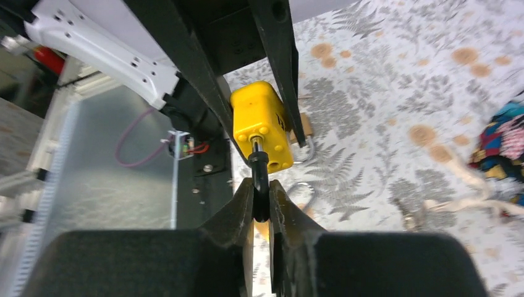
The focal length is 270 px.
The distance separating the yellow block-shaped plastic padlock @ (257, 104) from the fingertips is 4 centimetres.
